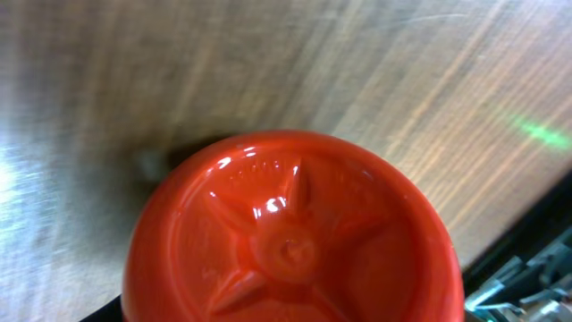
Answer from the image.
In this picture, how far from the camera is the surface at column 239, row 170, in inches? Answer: 2.7
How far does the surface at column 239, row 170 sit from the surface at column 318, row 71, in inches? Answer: 1.3
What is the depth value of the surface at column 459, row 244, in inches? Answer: 8.9
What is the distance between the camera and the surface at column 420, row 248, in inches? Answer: 2.4
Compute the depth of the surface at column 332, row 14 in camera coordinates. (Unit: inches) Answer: 2.8
